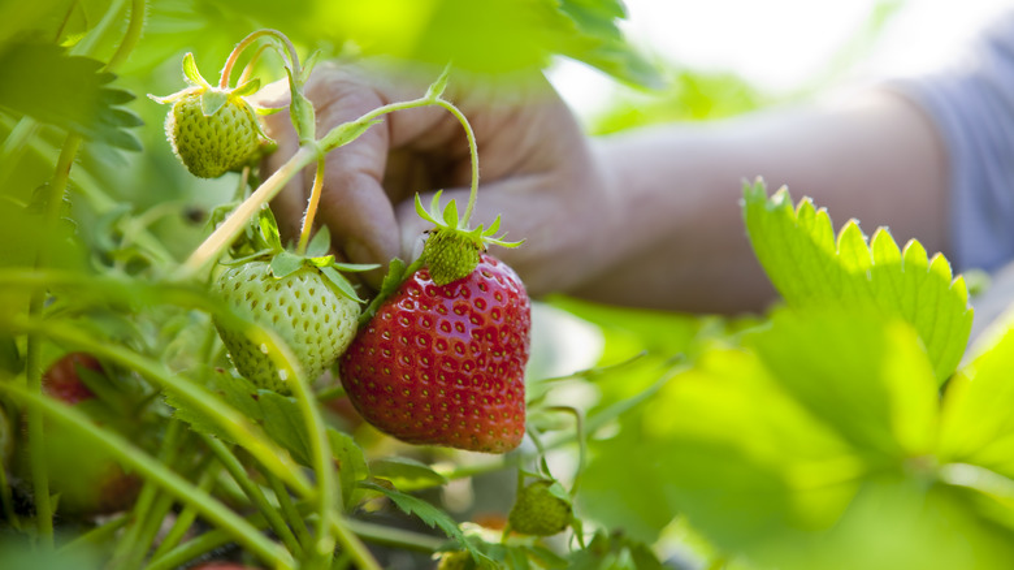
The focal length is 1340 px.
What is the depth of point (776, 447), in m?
0.209
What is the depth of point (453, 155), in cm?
36.0
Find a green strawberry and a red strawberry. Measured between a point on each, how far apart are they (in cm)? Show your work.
Green strawberry: at (287, 318), depth ≈ 23.5 cm
Red strawberry: at (445, 361), depth ≈ 25.9 cm
Gap across the image ≈ 2.8 cm
Depth gap = 25.9 − 23.5 = 2.4 cm
Total distance = √(gap across the image² + depth gap²) = √(2.8² + 2.4²) = 3.7 cm
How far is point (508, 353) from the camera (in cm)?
26.8
